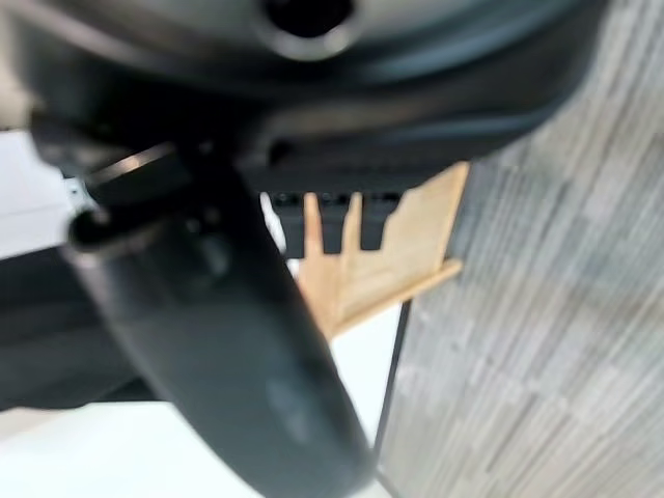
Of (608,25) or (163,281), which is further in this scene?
(608,25)

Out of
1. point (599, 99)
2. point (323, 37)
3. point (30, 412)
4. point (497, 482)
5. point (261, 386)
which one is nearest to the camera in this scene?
point (323, 37)

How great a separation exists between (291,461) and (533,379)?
3.000 feet

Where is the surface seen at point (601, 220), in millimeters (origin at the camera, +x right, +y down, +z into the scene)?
(501, -74, 581)

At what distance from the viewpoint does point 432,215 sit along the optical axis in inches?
25.56

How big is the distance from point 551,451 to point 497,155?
77.6 centimetres

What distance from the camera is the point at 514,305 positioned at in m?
0.778

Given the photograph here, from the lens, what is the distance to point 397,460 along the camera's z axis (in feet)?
4.902

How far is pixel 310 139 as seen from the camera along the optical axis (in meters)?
0.065

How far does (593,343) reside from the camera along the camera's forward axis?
2.160 feet

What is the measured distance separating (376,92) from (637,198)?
0.702 m

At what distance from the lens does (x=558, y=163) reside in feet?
1.985

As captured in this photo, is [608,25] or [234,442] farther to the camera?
[608,25]

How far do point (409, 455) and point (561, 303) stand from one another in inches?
42.07

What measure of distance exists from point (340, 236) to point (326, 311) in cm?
49.4

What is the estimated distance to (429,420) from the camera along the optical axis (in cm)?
120.0

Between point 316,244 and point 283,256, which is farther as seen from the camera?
point 316,244

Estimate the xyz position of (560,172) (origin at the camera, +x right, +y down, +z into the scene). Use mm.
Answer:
(446, -170, 609)

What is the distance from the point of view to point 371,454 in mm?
110

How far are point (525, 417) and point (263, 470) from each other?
1008mm

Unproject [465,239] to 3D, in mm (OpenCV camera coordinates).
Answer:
(355, -56, 829)

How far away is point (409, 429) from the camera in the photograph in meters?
1.334

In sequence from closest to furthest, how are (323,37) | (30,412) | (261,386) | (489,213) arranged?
(323,37) → (261,386) → (30,412) → (489,213)
